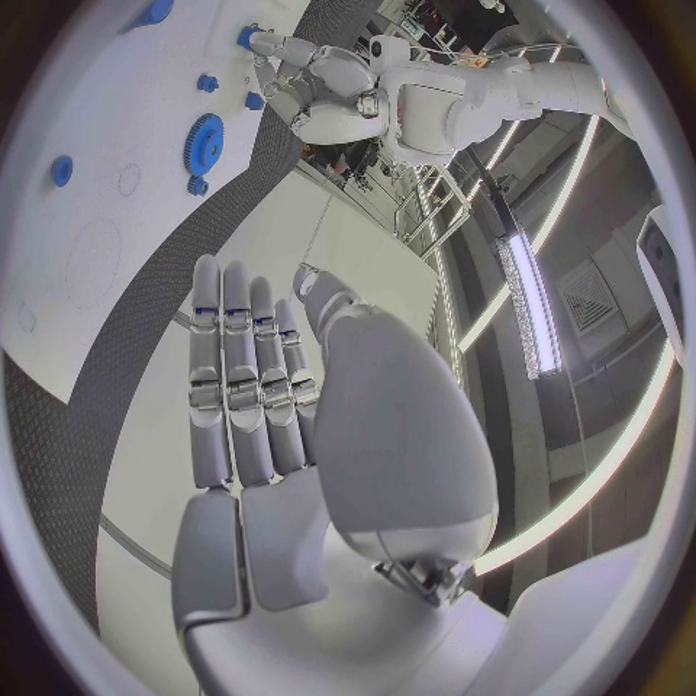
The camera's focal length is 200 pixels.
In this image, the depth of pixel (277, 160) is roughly 1.4 feet.
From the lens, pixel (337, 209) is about 4.0 feet away.
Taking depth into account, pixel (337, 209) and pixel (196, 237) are 3.8 feet apart.
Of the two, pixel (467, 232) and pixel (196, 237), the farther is pixel (467, 232).
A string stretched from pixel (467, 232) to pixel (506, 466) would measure 9.1 feet.
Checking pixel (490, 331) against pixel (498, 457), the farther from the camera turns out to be pixel (490, 331).
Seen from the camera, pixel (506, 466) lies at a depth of 5.1 feet.
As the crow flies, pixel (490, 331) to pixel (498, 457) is 4.1 feet.
